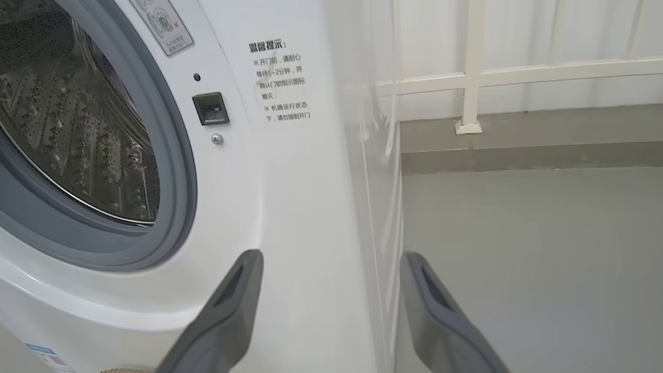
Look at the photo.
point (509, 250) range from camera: 708 millimetres
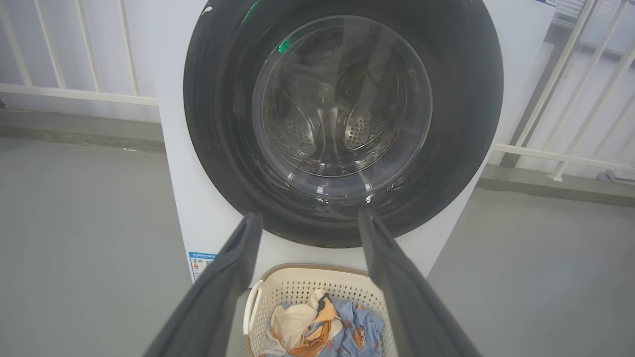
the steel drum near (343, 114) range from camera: 445 millimetres
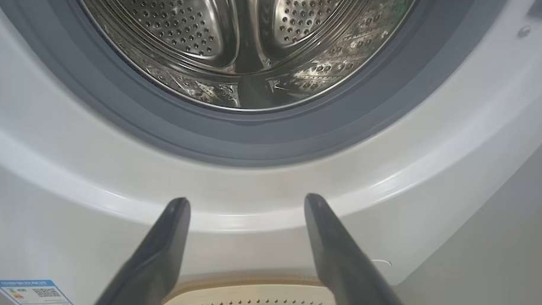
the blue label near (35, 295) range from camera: 334 millimetres
